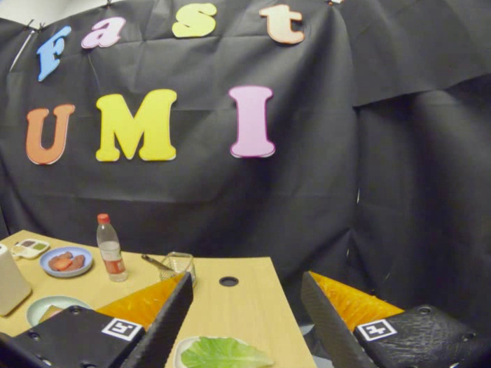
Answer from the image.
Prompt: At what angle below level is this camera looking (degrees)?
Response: 8°

